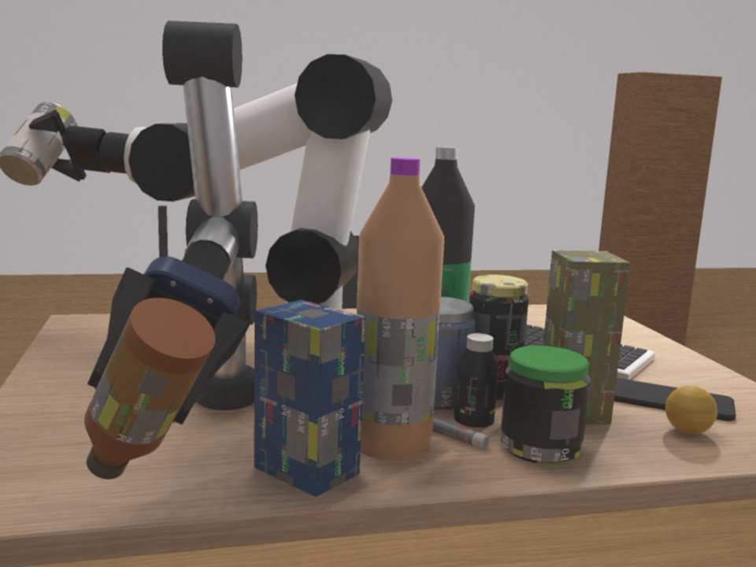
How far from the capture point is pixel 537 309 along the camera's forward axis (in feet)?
4.672

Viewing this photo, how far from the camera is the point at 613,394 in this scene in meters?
0.893

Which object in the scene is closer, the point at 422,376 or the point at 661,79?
the point at 422,376

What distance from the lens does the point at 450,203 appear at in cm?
100.8

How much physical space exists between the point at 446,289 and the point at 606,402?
263 mm

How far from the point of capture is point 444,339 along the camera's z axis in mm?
897

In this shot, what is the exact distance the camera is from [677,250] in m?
3.844

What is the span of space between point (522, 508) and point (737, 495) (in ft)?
0.804

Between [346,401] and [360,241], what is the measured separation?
0.540 feet

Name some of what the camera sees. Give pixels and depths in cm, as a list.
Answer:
- jar [545,405]: 77.1 cm
- bottle [145,383]: 50.0 cm

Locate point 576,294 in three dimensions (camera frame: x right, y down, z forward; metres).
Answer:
(0.228, 0.012, 0.859)

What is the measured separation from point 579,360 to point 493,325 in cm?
15.8

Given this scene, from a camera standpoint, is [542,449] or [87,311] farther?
[87,311]

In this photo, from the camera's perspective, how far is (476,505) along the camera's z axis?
719mm

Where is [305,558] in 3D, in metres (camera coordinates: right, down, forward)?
(-0.194, 0.733, 1.993)

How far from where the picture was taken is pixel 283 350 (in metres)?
0.702

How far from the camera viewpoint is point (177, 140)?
101.8 centimetres

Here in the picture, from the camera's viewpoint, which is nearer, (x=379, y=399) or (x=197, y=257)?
(x=197, y=257)
